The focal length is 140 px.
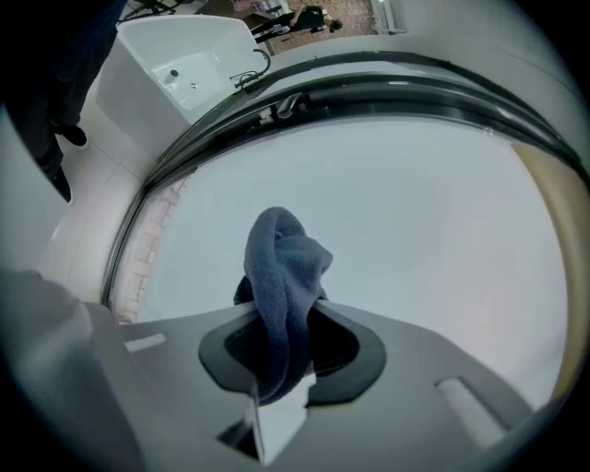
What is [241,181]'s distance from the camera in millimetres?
240

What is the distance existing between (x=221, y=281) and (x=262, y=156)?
0.24 meters

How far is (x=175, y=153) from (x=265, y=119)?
510mm

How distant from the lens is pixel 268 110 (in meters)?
0.25

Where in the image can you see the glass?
[415, 222]

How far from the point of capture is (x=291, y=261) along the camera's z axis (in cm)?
9.4

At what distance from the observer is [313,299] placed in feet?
0.29

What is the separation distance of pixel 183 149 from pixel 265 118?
0.41m

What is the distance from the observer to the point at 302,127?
25.0 centimetres

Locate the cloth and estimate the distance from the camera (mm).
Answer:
(281, 296), 75 mm

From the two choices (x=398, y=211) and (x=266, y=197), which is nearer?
(x=398, y=211)

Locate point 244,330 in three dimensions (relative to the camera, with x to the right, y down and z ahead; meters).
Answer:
(-0.027, 0.053, 0.063)

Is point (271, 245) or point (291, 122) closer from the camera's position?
point (271, 245)

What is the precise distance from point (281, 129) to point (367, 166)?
0.689 feet

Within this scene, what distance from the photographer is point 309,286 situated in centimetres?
9.1

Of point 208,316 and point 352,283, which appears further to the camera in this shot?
point 352,283

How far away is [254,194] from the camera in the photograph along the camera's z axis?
20.6cm

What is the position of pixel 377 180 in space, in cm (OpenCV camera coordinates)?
(9.7, -6.1, 14.4)

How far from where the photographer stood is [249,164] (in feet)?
0.84
